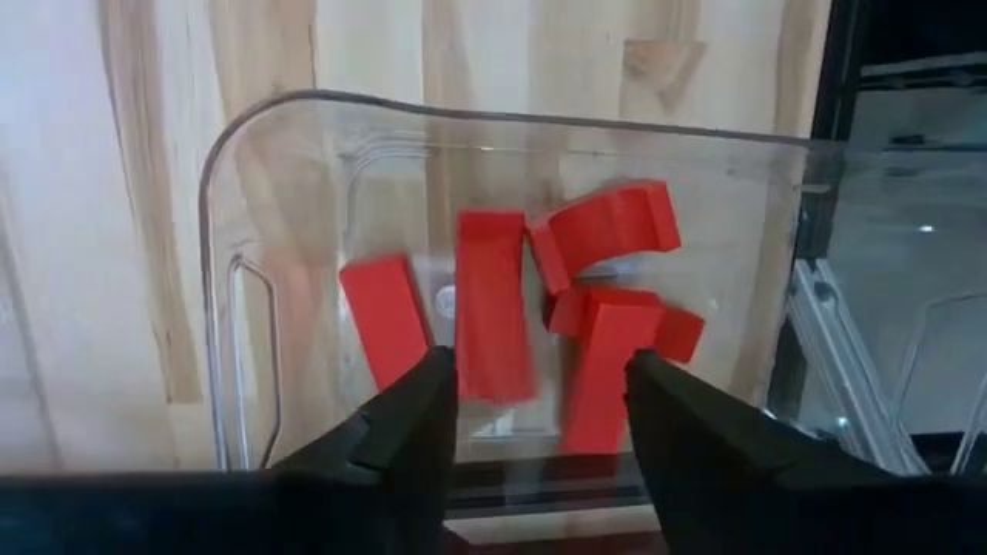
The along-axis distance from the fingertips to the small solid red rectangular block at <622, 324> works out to 10.6 cm.
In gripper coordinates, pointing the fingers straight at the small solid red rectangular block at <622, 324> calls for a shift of 4.5 cm to the right and 3.8 cm down.
